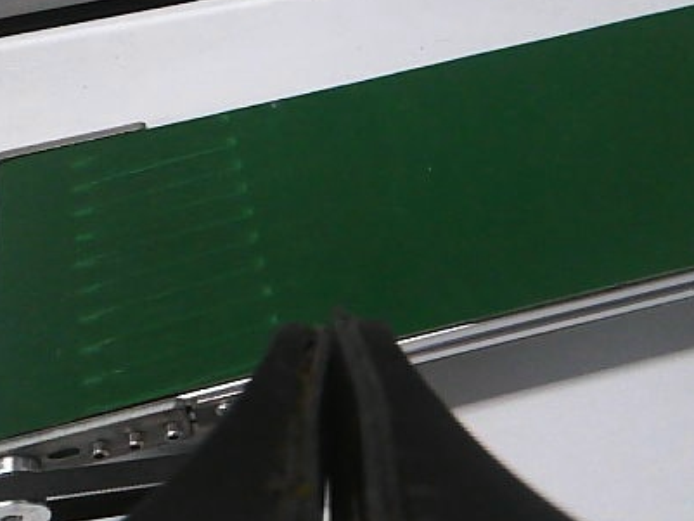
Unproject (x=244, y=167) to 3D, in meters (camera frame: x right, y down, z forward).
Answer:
(-0.049, -0.044, 0.401)

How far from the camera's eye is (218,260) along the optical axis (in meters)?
0.372

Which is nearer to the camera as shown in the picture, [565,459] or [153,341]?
[153,341]

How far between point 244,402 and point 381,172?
310 mm

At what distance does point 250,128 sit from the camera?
41.5 cm

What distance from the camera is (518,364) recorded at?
0.405 m

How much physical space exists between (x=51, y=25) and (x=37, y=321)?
0.296 metres

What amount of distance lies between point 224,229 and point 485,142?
12.9cm

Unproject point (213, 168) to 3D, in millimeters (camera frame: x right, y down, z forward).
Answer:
(-64, -44, 403)

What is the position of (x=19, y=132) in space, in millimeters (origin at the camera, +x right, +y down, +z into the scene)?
(-201, -79, 517)

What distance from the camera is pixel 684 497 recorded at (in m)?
0.374

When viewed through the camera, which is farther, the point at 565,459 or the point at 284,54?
the point at 284,54

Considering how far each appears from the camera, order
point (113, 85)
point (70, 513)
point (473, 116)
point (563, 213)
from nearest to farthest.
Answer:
point (70, 513) → point (563, 213) → point (473, 116) → point (113, 85)

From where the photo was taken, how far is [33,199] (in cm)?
39.7

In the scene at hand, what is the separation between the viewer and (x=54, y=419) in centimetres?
33.3

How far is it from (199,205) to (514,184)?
5.66 inches

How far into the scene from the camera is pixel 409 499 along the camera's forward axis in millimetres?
72

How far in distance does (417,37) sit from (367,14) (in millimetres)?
41

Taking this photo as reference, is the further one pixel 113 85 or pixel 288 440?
pixel 113 85

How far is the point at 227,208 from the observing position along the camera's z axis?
388 mm

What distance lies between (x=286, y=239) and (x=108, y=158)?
0.340 ft

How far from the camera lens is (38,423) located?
33.3cm

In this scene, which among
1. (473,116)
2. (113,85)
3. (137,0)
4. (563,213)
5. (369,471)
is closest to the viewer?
(369,471)
